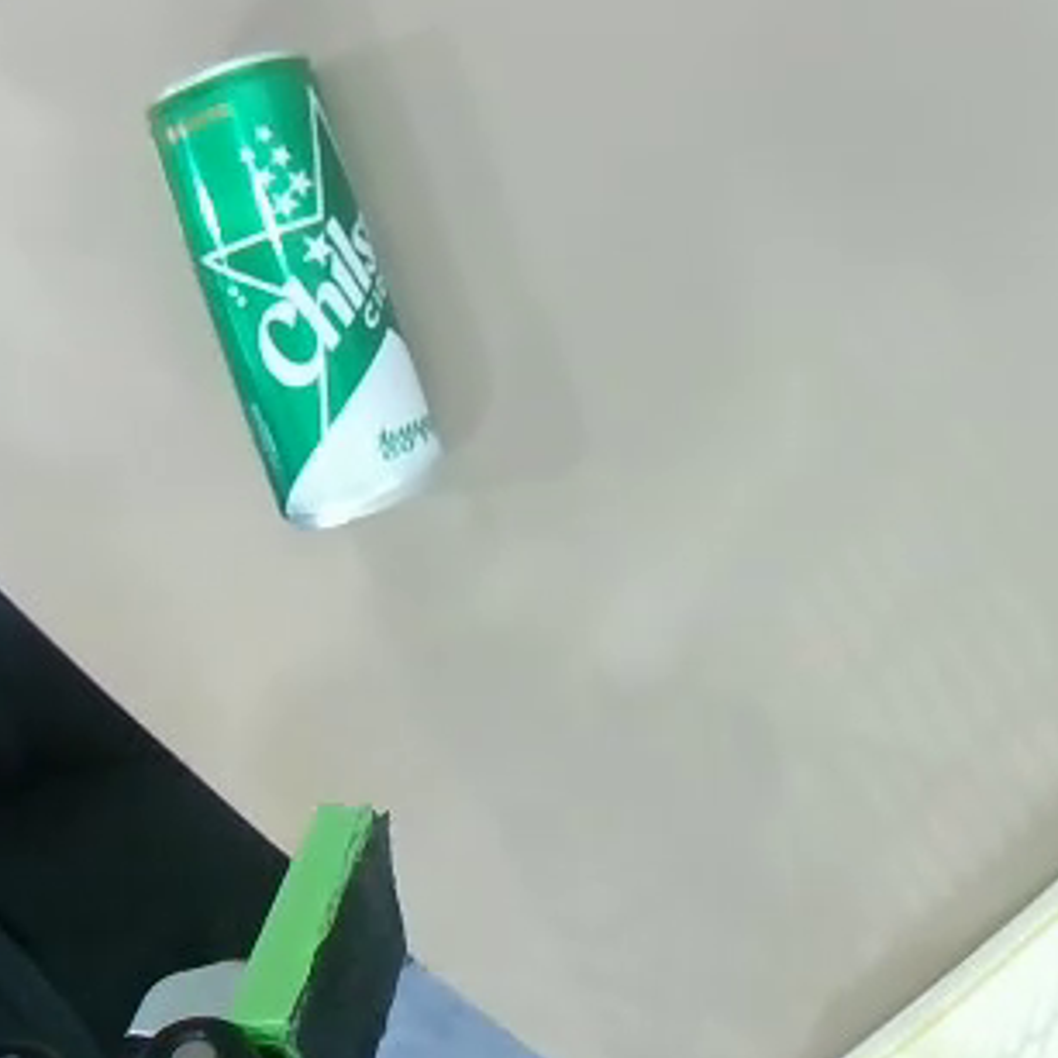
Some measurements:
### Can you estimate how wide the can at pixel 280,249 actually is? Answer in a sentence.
It's about 5.0 centimeters across.

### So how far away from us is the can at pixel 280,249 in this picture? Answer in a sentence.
The camera is 32.7 centimeters from the can at pixel 280,249.

